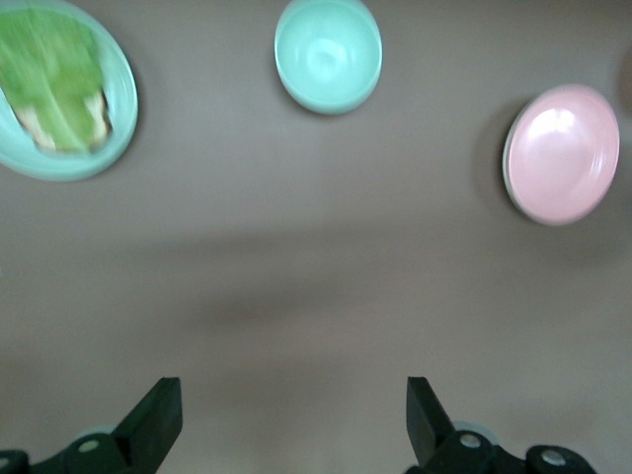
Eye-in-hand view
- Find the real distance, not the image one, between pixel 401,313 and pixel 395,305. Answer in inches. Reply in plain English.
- I get 0.7 inches.
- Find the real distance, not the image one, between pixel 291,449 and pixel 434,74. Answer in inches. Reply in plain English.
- I get 24.7 inches.
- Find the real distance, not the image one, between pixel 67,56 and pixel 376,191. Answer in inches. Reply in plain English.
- I get 16.8 inches.
